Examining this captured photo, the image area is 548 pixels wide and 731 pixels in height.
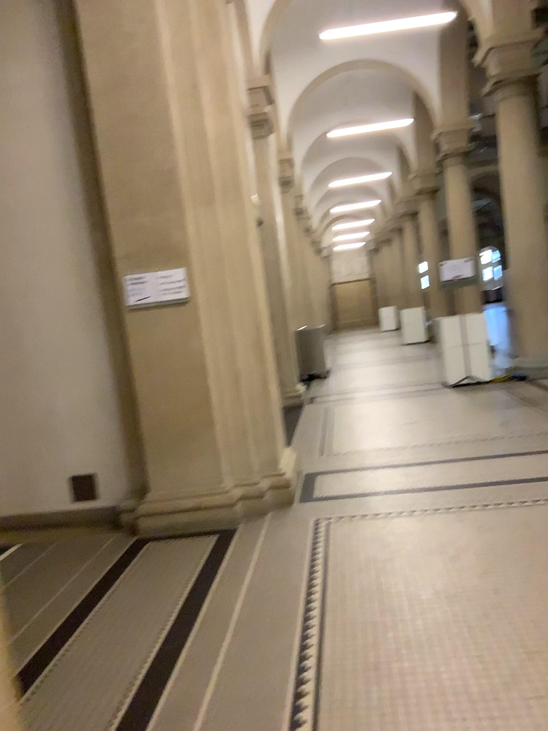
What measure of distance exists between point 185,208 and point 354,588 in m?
2.68

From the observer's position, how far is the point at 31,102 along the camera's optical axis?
4438 mm

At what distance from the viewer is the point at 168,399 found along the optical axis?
14.0ft

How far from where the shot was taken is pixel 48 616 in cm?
313

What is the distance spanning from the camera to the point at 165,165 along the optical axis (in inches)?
164

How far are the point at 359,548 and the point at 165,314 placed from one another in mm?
1995

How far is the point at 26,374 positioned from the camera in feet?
15.3

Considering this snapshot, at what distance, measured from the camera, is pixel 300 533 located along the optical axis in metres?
3.92

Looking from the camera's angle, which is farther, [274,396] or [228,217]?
[274,396]

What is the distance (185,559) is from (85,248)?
2.36 m

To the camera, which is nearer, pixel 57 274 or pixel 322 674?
pixel 322 674

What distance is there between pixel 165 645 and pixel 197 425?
5.75 feet

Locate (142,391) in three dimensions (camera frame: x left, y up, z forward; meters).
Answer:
(0.93, -0.20, 4.29)

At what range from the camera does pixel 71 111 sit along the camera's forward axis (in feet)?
14.4

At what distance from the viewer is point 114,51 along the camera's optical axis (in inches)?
160

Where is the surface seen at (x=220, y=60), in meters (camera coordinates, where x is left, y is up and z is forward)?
(0.40, 2.18, 4.39)

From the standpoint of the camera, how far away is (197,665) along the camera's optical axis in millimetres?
2564

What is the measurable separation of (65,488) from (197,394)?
4.56ft

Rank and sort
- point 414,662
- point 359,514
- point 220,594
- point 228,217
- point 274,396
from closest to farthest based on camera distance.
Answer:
point 414,662, point 220,594, point 359,514, point 228,217, point 274,396

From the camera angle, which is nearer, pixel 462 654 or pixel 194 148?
pixel 462 654

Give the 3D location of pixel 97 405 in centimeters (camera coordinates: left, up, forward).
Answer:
(135, -32, 463)

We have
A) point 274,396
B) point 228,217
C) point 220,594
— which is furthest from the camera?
point 274,396

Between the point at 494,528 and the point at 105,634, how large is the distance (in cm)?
224
